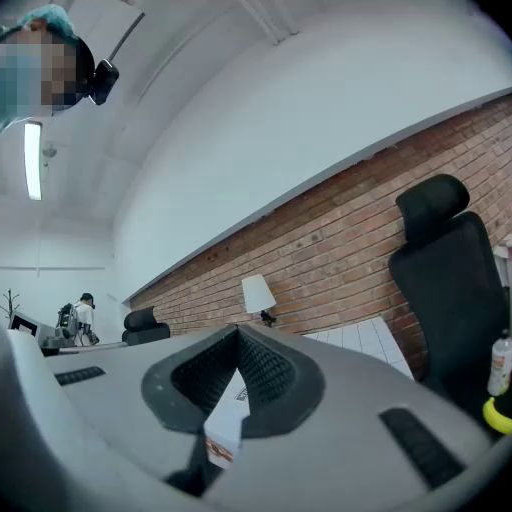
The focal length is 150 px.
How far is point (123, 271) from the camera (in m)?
2.25
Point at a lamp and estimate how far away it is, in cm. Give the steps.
Position in the image: (258, 297)
Opposite edges: (245, 303), (274, 299)
Apparent size = sqrt((274 - 245)**2 + (303 - 299)**2) = 29 px
Physical size ~ 15.1 cm
Distance from the camera = focal length * physical size / apparent size = 150 * 15.1 / 29 = 78.1 cm
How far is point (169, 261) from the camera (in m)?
1.25
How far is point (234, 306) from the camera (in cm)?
99.3
